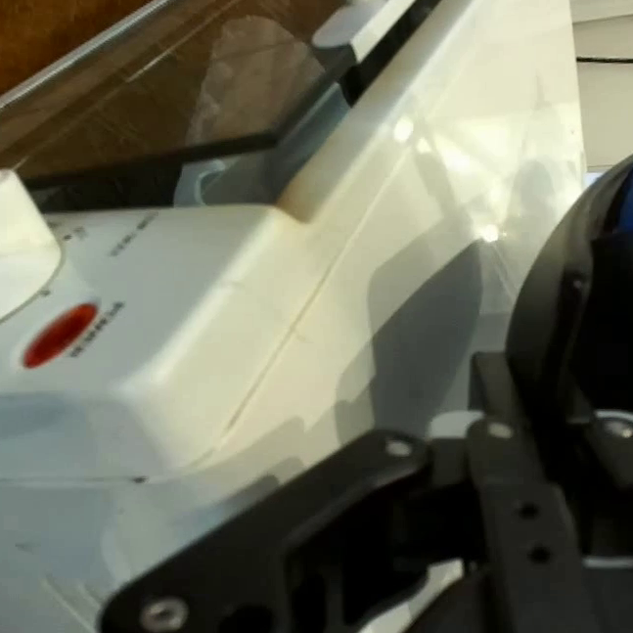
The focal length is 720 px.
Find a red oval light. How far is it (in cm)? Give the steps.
Location: (67, 328)
Opposite edges: (25, 366), (92, 304)
Size in pixels = √((92 − 25)² + (366 − 304)²) = 91 px
Actual size ≈ 1.6 cm
Distance from the camera = focal length × actual size ÷ size in pixels = 720 × 1.6 ÷ 91 = 12.7 cm
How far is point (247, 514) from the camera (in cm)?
10.3
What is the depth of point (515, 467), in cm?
11.5
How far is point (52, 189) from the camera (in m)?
0.174
